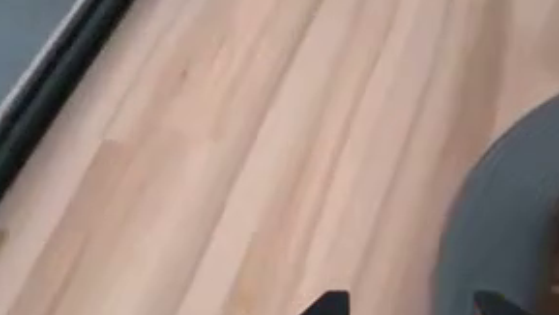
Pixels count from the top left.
Prompt: Looking at this photo, what's the depth of the spot at pixel (149, 192), in centimeters? Round it. Leave out the unit.
Response: 40

Prompt: Please tell me the depth of the spot at pixel (128, 20) as seen from the camera. (Unit: centimeters) Round it. Leave out the unit.
Response: 48

Prompt: Pick the farther one: the spot at pixel (113, 130) or the spot at pixel (144, 298).
Response: spot at pixel (113, 130)

Prompt: What distance is the spot at pixel (80, 99) from the camera at, in centimeters? Round it. Leave out the unit.
Response: 44

Prompt: Give the depth of the spot at pixel (490, 153) relative to the camera. (Unit: centimeters) Round it. Leave out the unit.
Response: 39

Prompt: If I'm looking through this camera, how far away is the spot at pixel (26, 234), in centimeters? Round it. Leave out the unit.
Response: 39

